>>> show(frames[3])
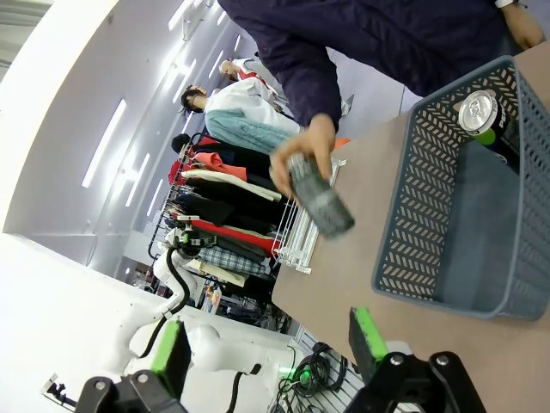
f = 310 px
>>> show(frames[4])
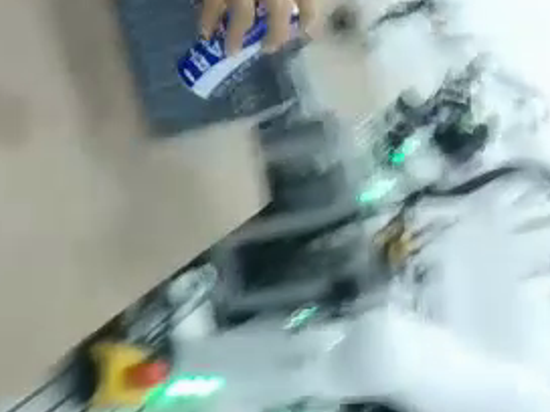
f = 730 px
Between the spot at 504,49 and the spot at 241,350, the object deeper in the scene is the spot at 504,49.
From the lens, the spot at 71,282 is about 69 centimetres away.
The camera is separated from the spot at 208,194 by 102 centimetres.
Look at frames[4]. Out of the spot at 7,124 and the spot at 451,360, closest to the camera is the spot at 7,124.
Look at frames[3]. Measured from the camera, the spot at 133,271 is 467 centimetres away.
